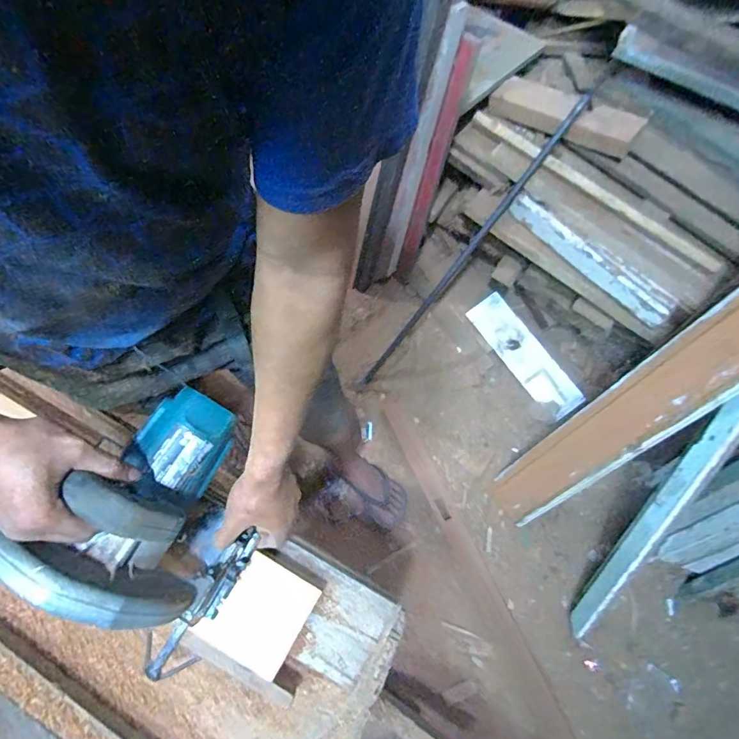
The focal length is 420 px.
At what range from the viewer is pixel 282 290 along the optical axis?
0.372 meters

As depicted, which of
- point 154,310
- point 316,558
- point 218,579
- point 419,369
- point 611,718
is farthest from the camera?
point 419,369

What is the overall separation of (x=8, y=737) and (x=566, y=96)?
1.602 meters

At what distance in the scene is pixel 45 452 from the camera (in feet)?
1.123

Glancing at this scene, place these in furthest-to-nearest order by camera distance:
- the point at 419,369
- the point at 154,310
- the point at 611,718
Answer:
1. the point at 419,369
2. the point at 611,718
3. the point at 154,310

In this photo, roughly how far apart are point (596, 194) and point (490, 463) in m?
0.753

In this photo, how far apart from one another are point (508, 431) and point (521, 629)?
50.9 centimetres

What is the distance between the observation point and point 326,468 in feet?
4.048

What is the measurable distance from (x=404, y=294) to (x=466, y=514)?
2.376ft

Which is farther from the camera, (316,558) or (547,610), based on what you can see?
(547,610)

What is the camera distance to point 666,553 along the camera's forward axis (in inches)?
41.62

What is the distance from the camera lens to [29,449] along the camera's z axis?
1.108 feet

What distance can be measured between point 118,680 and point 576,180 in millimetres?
1306

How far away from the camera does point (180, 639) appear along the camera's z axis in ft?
1.660

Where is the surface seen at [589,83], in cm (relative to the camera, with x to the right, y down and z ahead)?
(58.3, -75.9, 112.5)

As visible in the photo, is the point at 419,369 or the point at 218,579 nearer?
the point at 218,579

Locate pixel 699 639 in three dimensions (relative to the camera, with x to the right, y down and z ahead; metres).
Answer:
(0.803, 0.657, 1.031)

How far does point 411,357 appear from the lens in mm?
1382

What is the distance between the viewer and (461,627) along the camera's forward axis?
1.062 m

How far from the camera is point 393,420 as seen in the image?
4.084 feet

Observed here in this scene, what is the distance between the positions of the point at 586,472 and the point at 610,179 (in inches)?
28.24

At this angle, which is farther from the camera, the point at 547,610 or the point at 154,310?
the point at 547,610

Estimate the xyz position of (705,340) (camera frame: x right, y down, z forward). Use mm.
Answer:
(681, -59, 859)
